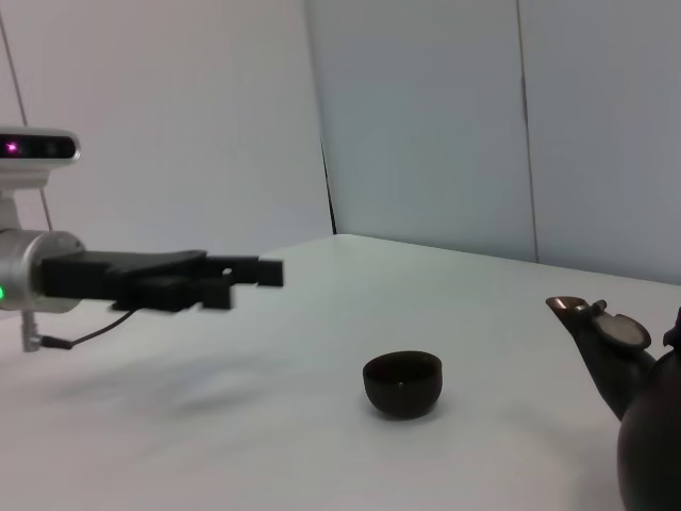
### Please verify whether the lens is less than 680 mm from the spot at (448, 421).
Yep.

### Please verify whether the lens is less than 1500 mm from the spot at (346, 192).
Yep.

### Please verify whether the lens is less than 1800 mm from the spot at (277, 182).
Yep.

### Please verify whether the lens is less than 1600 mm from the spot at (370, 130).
Yep.

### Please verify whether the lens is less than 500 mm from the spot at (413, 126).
Nope.

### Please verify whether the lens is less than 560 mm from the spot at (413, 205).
Nope.

